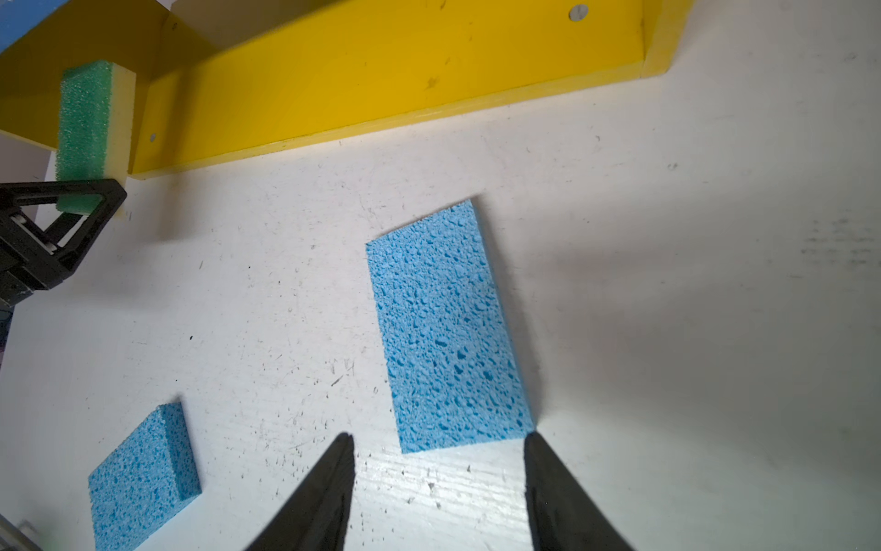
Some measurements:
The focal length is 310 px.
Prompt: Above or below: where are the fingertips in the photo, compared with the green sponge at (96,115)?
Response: Below

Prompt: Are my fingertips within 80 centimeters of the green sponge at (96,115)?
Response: Yep

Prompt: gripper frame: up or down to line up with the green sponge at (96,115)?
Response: Up

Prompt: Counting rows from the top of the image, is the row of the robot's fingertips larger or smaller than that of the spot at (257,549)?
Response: Smaller

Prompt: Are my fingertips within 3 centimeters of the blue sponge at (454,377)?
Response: Nope

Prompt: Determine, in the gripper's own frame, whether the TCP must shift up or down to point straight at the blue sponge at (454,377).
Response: Down

